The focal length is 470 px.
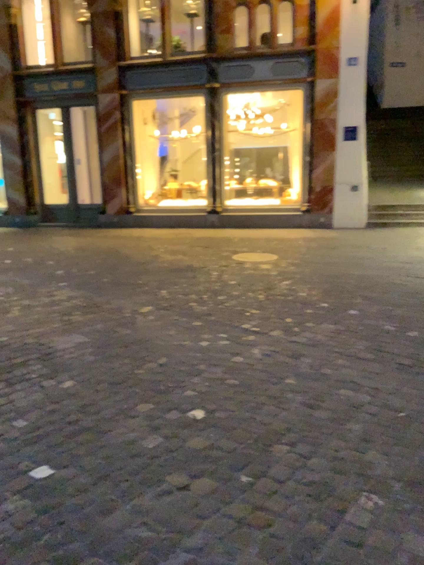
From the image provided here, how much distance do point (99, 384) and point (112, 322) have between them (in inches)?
49.4

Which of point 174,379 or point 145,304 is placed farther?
point 145,304

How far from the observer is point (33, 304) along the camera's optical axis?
4.68 metres

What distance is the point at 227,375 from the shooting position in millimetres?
3066

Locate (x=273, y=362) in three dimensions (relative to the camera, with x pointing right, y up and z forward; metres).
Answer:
(0.44, -0.59, 3.28)

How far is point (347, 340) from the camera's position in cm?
369

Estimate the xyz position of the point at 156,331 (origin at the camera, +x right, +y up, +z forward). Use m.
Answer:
(-0.45, -0.46, 3.93)

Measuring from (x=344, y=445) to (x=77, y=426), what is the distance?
134 cm

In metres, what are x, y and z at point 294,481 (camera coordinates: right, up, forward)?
(0.35, -0.86, 1.99)

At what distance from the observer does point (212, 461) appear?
2135 millimetres

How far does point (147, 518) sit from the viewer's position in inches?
70.1

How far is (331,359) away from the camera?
130 inches

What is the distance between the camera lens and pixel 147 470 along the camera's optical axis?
207cm

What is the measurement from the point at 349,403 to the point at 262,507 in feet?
3.36

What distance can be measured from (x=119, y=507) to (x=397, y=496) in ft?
3.61

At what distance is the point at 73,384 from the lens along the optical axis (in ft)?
9.66

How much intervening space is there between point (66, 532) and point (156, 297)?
3.27 m

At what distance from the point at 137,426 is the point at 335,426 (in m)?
1.02

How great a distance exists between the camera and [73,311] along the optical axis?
14.7ft
